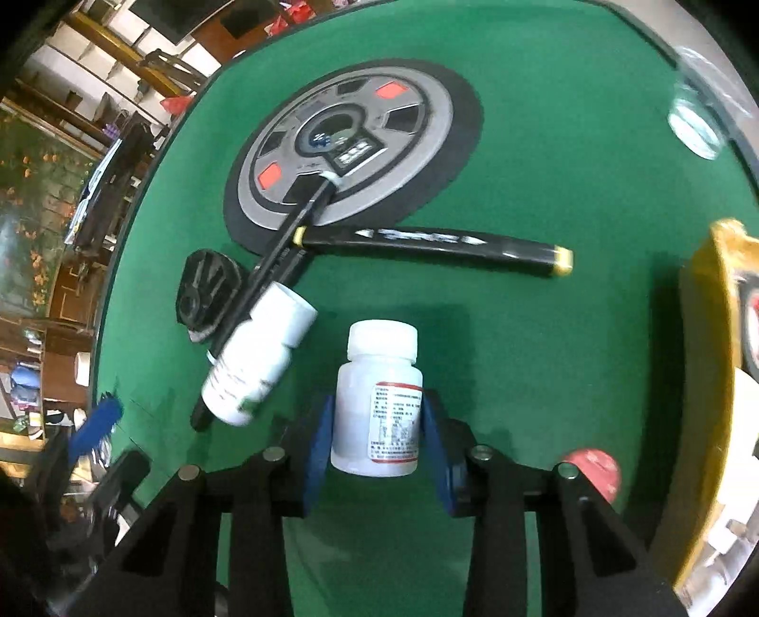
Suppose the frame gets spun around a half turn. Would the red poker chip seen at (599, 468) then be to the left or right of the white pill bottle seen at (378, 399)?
left
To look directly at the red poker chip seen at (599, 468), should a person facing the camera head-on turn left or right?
left
